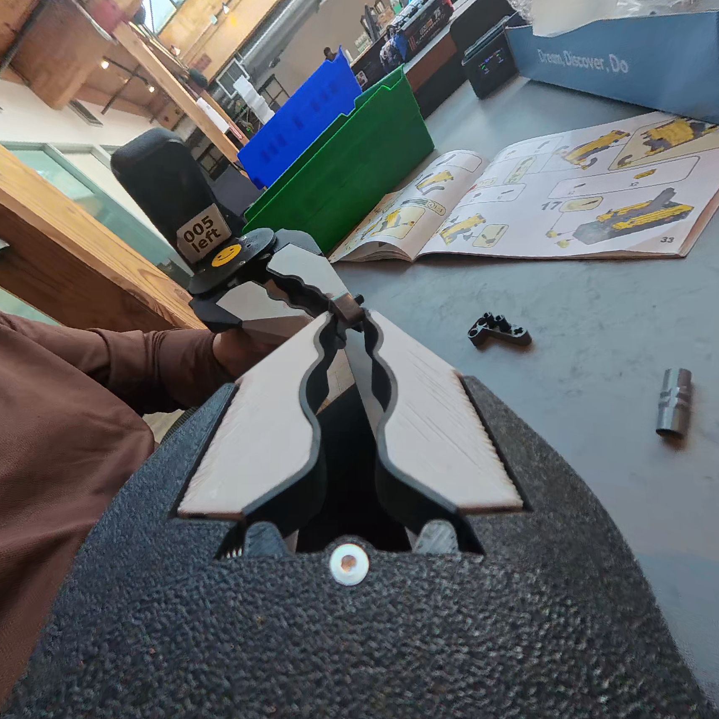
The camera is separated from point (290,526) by 7.2 cm.
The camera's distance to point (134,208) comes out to 389.0 cm.
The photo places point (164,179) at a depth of 20.1 cm.
